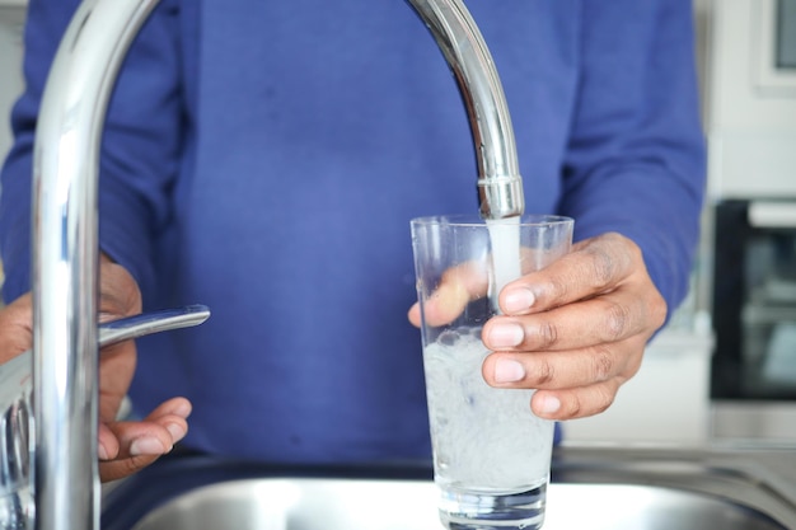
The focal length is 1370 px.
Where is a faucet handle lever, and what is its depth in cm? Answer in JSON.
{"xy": [151, 323], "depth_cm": 59.7}
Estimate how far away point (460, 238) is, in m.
0.728
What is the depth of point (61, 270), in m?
0.557
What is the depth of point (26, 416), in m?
0.589
